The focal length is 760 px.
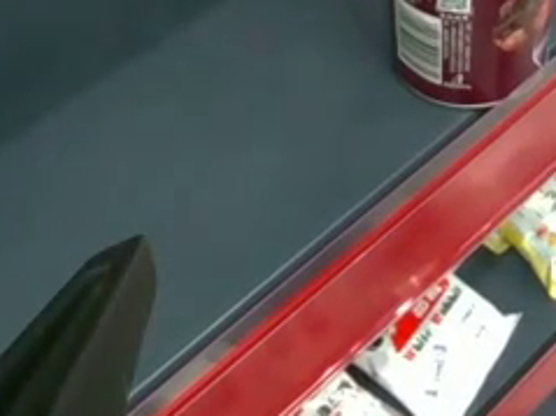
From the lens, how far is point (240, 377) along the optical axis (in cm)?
27.1

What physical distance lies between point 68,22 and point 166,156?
10.7 cm

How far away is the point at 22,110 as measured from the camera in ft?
1.194

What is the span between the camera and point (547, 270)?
0.702 metres

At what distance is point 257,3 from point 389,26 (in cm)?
6.7

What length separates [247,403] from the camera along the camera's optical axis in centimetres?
27.5

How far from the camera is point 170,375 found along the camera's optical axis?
264 millimetres

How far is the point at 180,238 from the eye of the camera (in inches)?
11.84

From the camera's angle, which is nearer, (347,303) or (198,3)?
(347,303)

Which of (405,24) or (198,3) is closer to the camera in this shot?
(405,24)

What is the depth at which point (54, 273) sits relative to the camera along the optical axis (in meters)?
0.305

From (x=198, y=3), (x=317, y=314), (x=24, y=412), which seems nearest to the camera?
(x=24, y=412)

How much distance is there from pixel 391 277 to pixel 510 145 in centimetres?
7.6

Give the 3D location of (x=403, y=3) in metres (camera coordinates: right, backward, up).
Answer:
(0.048, -0.295, 0.077)

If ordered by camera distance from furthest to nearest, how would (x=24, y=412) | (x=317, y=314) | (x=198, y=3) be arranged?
(x=198, y=3) > (x=317, y=314) > (x=24, y=412)

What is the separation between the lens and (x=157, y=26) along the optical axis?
14.98 inches

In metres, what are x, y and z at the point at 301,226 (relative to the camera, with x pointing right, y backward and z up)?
(0.009, -0.293, -0.008)

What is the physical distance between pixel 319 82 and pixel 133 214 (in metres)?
0.097

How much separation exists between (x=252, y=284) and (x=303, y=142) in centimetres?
7.0

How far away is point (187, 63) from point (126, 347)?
0.260m

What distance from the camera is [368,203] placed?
0.294 meters

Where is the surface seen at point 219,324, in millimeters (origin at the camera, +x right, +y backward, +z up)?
(-20, -273, -42)

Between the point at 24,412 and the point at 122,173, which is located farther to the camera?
the point at 122,173
